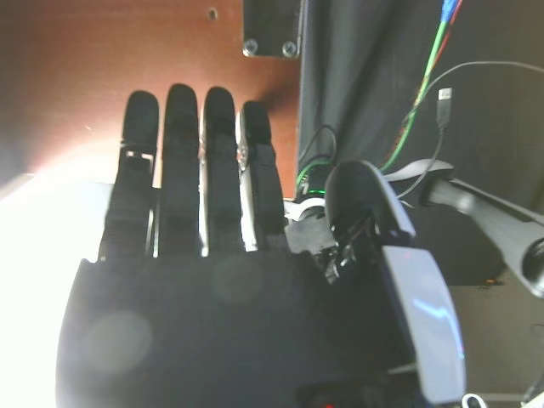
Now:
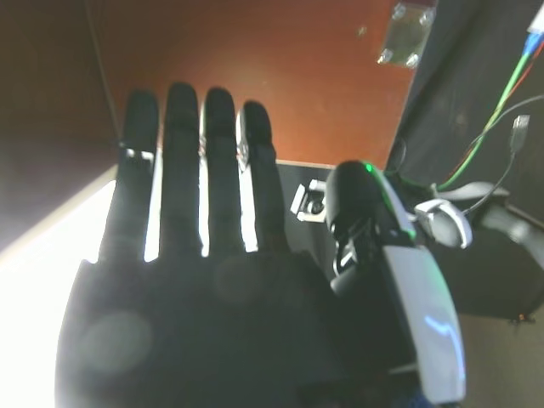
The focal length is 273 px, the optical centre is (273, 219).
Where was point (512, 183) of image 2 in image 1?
[462, 154]
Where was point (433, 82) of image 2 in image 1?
[371, 60]
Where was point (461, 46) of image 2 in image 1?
[394, 21]
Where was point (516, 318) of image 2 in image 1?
[484, 284]
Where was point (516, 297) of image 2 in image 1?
[481, 263]
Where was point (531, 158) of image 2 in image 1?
[477, 127]
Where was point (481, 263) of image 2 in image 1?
[444, 235]
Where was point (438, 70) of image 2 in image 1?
[374, 48]
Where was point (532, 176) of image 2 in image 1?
[481, 145]
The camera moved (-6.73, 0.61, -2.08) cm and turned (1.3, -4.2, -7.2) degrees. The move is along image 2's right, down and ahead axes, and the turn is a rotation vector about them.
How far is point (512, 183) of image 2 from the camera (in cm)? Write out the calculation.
In image 1: (462, 154)
Lens distortion: too large to triangulate
Depth ≈ 78.9 cm
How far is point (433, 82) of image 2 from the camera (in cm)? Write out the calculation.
In image 1: (371, 60)
Lens distortion: too large to triangulate
Depth ≈ 65.7 cm
